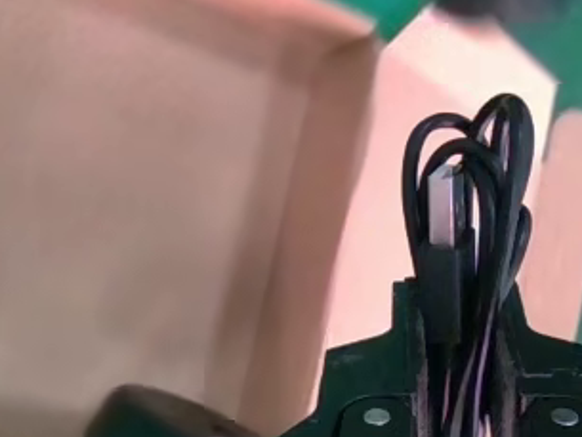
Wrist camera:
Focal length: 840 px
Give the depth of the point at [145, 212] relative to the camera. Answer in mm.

Close to 407 millimetres.

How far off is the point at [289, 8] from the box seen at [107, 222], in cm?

It's about 13.0 centimetres.

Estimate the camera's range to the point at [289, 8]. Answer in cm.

It's about 40.6 centimetres away.

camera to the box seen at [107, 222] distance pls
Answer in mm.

Depth: 399 millimetres.

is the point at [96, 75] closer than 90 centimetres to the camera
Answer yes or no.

yes

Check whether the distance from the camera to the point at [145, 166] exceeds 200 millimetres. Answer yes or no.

yes

